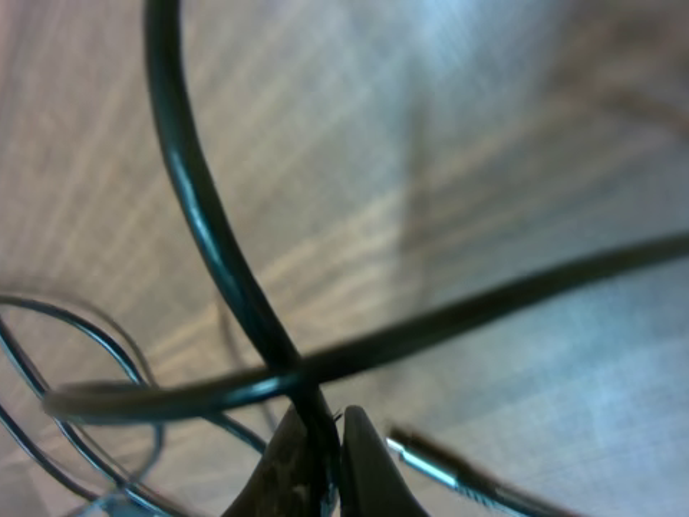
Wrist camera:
The depth of the spot at (284, 226) is 15.1 centimeters.
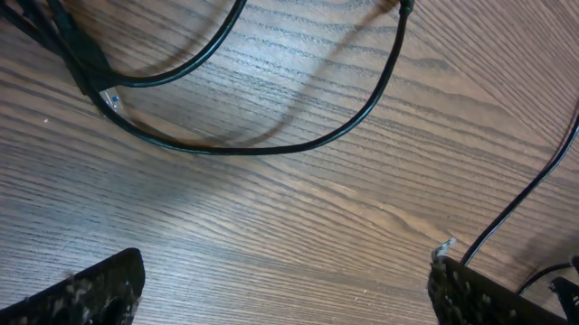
The depth of the spot at (23, 171) is 15.4 centimeters.
